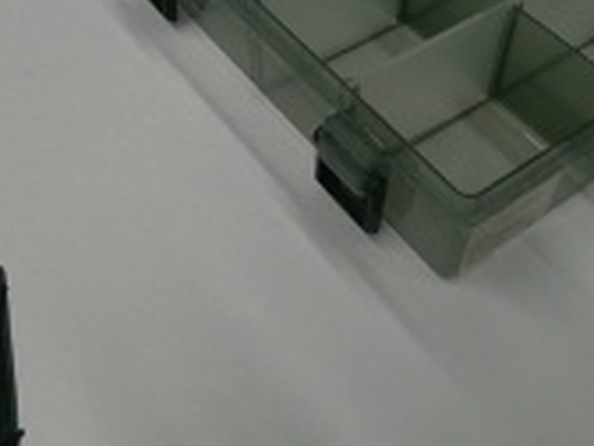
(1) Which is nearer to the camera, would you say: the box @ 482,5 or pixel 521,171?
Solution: pixel 521,171
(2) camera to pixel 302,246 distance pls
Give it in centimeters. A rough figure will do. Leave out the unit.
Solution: 23
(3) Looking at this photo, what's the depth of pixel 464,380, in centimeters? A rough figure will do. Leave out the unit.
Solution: 21
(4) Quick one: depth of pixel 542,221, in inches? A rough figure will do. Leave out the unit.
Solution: 9
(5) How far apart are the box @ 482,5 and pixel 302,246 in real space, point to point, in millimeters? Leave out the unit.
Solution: 96
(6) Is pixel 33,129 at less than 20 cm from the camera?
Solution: No.
